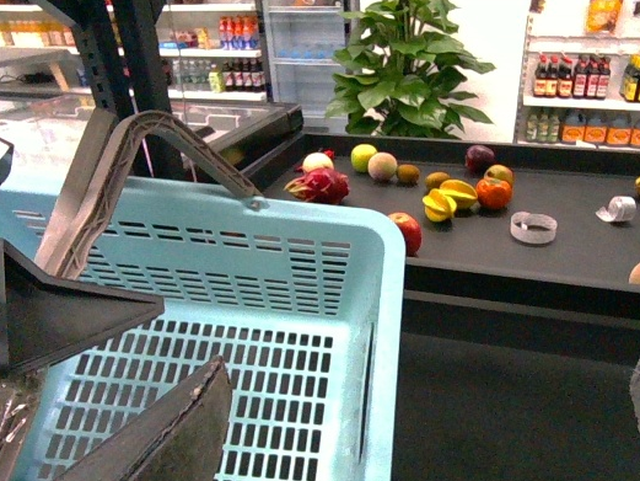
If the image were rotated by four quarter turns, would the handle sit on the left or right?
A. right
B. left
B
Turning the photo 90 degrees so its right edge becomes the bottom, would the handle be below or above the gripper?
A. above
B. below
A
